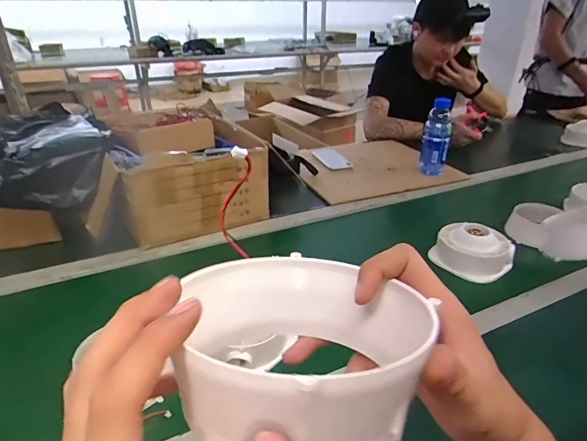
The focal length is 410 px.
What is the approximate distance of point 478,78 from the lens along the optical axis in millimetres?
1481

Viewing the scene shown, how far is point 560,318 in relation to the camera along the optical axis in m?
0.644

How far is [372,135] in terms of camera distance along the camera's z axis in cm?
146.1

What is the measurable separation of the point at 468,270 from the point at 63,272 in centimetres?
75.1

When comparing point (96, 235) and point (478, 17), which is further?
point (478, 17)

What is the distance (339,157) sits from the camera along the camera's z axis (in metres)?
1.231

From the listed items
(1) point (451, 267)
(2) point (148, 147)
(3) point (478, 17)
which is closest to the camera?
(1) point (451, 267)

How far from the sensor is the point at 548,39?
5.025 ft

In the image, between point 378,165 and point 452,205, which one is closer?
point 378,165

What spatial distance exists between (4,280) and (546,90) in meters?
1.931

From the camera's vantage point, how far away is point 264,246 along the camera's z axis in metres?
0.981

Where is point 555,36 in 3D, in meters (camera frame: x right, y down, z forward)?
(0.947, -0.663, 1.474)

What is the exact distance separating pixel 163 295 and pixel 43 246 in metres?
0.806

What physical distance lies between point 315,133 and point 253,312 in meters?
2.448

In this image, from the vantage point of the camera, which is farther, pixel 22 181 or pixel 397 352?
pixel 22 181

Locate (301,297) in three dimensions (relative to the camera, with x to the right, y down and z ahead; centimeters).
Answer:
(0.5, 4.8, 25.6)

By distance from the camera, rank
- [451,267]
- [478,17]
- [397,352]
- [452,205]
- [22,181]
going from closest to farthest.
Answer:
1. [397,352]
2. [22,181]
3. [451,267]
4. [478,17]
5. [452,205]

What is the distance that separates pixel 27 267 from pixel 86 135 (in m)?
0.298

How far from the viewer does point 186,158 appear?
77.9cm

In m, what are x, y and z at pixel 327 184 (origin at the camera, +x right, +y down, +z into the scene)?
(0.104, -0.111, 1.249)

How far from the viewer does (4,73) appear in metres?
1.949

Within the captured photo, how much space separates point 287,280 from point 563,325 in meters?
0.583

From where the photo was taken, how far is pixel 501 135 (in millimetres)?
1402
